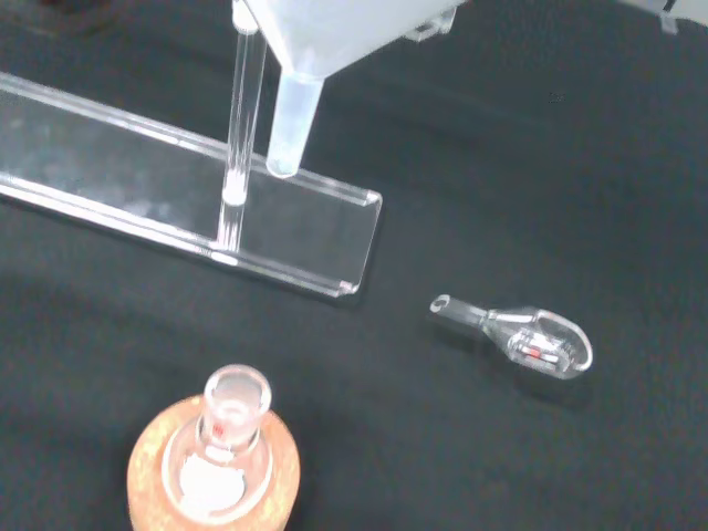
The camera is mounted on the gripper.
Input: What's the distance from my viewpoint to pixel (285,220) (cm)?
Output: 46.8 cm.
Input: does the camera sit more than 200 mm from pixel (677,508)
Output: Yes.
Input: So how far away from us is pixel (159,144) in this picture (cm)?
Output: 48.8 cm.
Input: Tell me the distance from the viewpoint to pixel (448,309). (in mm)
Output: 447 mm.
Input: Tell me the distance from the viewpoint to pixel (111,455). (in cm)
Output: 34.0 cm.
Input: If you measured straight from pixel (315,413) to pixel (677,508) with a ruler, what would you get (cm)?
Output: 21.7 cm.
